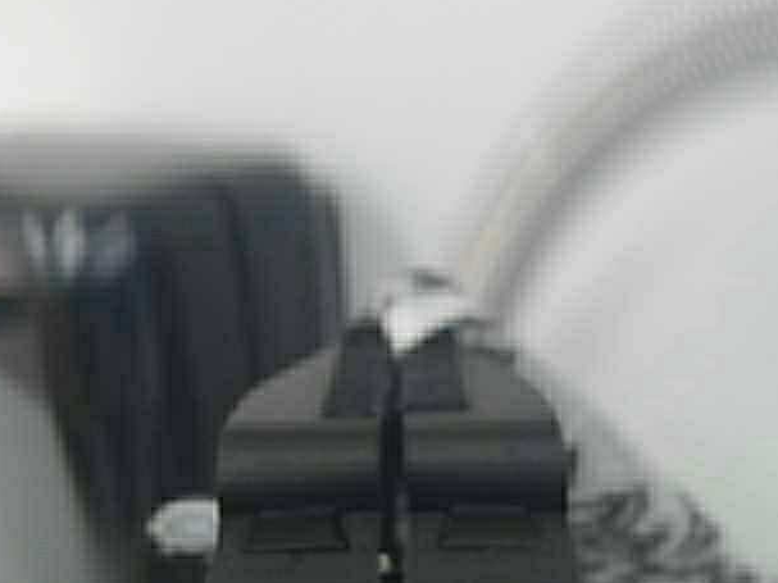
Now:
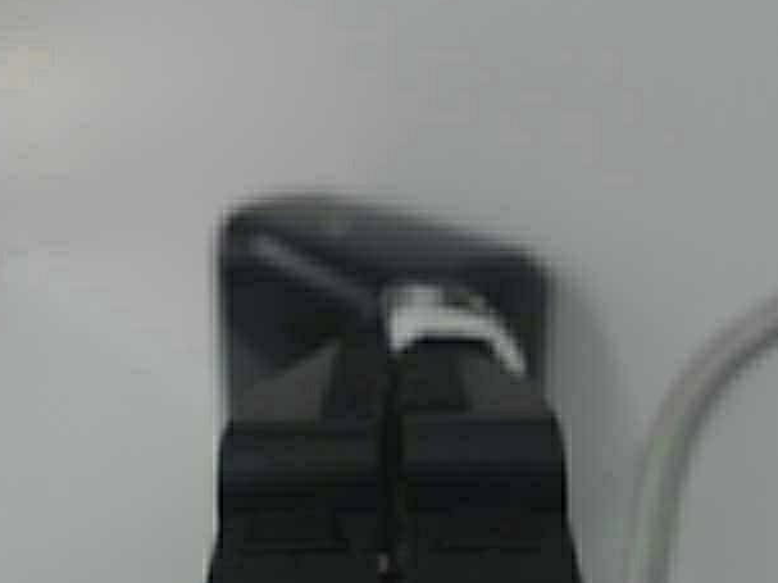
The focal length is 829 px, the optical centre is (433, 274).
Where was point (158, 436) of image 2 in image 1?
out of view
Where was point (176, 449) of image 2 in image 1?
out of view
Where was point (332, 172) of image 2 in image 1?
[46, 92]
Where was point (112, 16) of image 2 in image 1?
out of view
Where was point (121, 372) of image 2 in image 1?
out of view
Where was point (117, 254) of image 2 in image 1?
out of view
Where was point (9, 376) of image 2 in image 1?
out of view
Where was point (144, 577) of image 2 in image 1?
out of view
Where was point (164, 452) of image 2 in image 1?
out of view
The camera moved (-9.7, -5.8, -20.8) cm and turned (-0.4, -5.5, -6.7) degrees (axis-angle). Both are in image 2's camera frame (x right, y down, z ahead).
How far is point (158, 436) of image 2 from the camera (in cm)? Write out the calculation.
In image 1: out of view, so can't triangulate
Depth by eye ≈ 113.5 cm
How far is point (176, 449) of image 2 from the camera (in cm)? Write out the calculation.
In image 1: out of view, so can't triangulate
Depth by eye ≈ 110.6 cm
